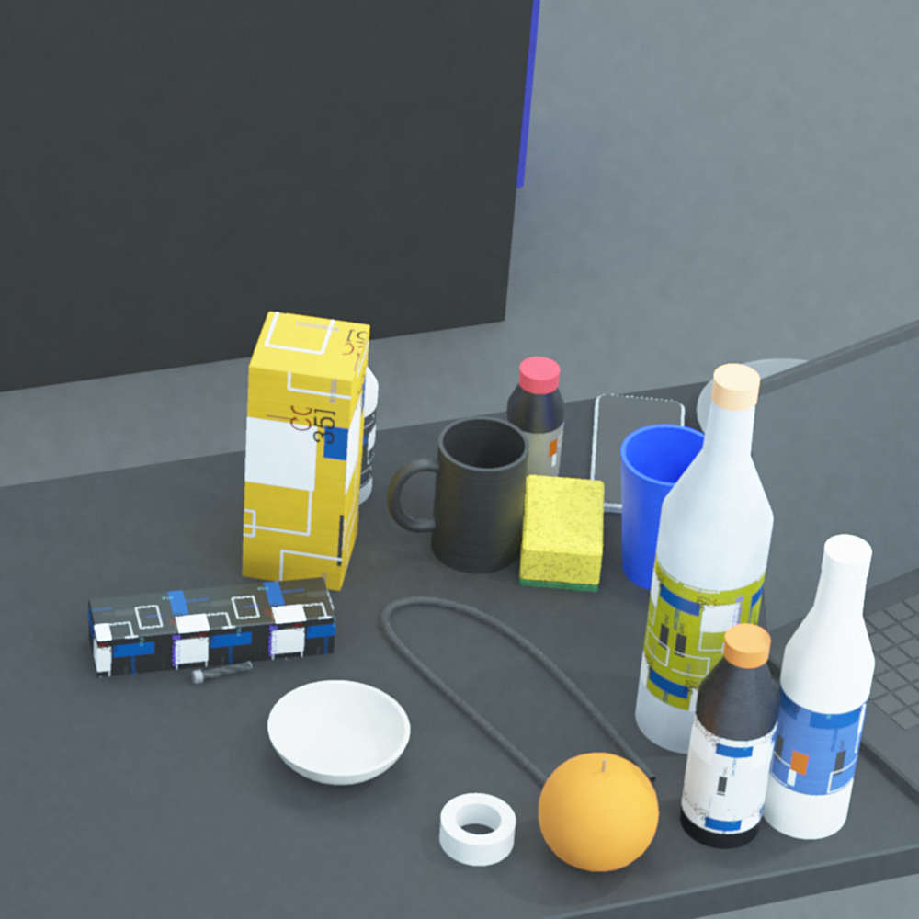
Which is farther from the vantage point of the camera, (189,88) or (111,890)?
(189,88)

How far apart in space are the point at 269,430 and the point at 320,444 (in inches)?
1.48

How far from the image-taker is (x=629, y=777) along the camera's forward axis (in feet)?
7.25

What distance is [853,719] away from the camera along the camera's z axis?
2.22 metres

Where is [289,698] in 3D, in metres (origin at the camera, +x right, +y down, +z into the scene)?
(-0.119, 0.168, 2.317)

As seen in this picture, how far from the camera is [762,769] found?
7.322 ft

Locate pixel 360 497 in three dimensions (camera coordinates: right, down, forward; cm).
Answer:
(-7.6, 2.9, 254.2)

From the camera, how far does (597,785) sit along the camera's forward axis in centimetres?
220.0

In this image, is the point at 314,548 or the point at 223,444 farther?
the point at 223,444

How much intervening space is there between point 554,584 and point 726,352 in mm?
1938

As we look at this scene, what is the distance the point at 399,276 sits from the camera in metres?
4.29

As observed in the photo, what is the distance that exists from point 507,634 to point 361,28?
1755 mm

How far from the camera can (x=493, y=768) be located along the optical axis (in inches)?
91.12

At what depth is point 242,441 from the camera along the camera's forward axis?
4.15m

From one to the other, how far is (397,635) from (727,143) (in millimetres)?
2486

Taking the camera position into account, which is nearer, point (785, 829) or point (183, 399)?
point (785, 829)

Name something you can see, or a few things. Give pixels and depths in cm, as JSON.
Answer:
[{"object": "mug", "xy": [471, 494], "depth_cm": 244.2}, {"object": "box", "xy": [304, 448], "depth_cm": 238.5}]

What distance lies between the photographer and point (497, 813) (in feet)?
7.39
